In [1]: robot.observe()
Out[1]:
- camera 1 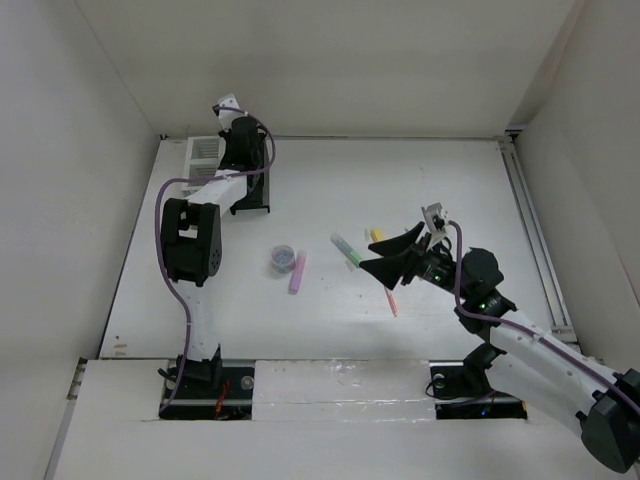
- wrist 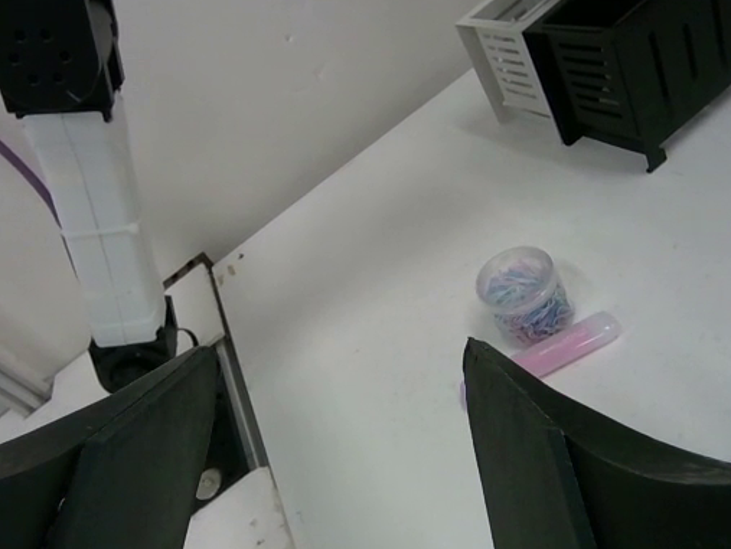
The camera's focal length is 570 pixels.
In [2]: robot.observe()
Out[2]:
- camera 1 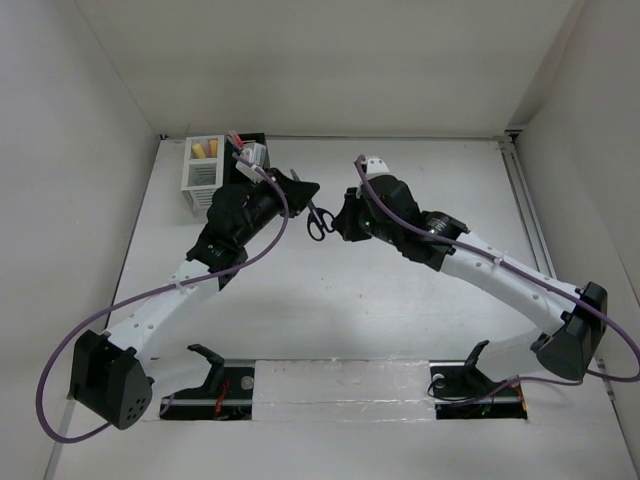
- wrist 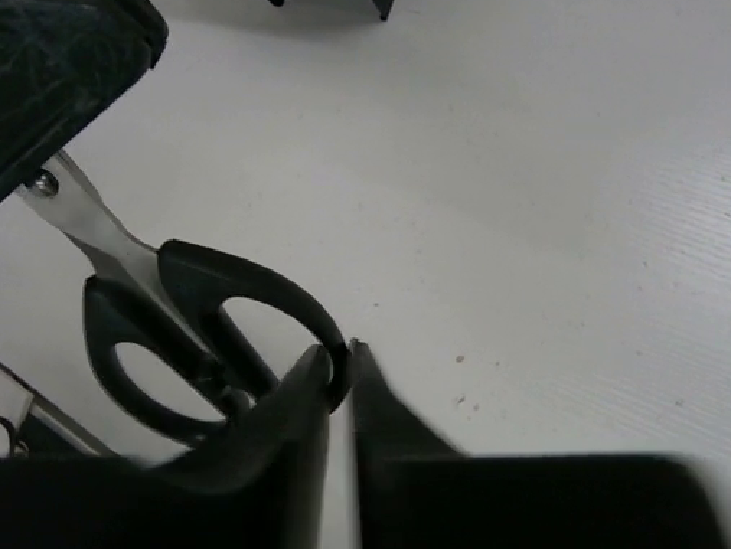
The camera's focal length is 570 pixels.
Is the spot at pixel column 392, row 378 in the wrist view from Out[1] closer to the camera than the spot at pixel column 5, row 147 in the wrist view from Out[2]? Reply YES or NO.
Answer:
NO
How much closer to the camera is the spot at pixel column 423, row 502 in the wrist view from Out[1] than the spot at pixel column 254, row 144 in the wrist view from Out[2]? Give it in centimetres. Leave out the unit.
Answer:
7.5
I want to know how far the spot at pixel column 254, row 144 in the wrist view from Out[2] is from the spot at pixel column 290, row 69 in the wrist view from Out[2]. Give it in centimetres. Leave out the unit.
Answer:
6.6
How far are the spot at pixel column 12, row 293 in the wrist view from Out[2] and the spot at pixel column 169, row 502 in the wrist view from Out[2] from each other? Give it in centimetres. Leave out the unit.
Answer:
63.4
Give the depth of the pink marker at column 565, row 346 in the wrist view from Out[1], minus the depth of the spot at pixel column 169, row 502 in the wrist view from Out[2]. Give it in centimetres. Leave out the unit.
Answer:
36.7
